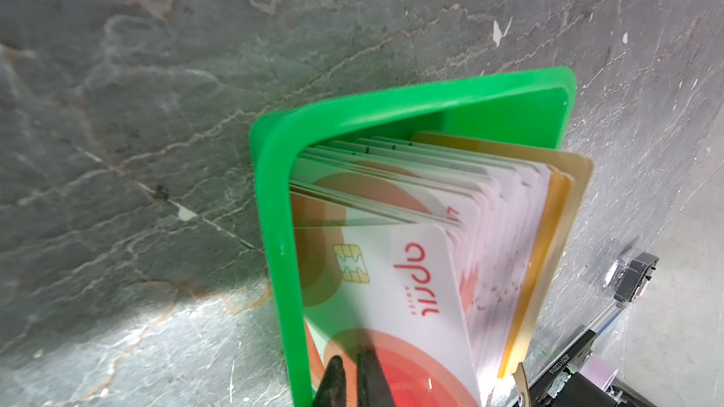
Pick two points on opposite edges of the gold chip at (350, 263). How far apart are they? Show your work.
True size ≈ 1.1 cm
Edges: (345, 243), (356, 283)
Size in pixels = sqrt((356 - 345)^2 + (283 - 243)^2) = 41 px
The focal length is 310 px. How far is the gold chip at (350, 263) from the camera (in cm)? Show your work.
Depth = focal length * true size / size in pixels = 310 * 1.1 / 41 = 8.3 cm
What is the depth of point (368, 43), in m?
0.094
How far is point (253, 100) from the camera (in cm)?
8.2
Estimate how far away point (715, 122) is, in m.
0.445
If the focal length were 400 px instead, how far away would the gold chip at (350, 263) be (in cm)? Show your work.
Depth = focal length * true size / size in pixels = 400 * 1.1 / 41 = 10.7 cm
